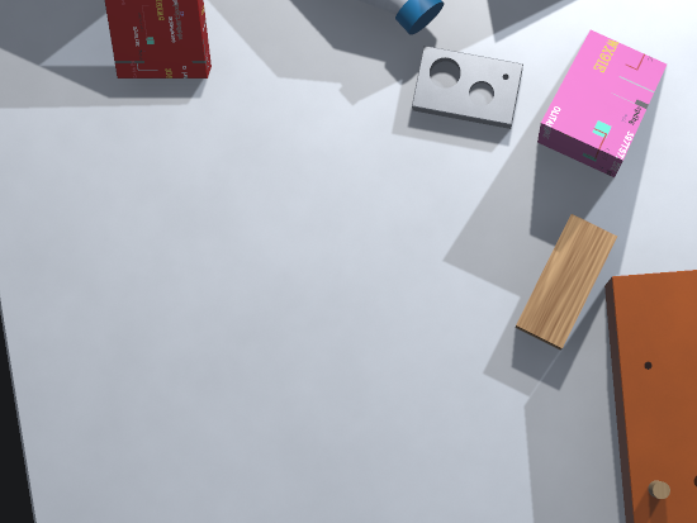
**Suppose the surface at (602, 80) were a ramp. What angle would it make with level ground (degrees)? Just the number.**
36

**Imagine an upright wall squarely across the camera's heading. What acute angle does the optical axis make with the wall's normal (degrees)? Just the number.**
81

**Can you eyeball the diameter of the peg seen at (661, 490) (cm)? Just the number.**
1

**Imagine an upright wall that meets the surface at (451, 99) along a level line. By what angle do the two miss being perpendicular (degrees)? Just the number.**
0

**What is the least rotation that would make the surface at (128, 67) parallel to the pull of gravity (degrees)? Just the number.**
48

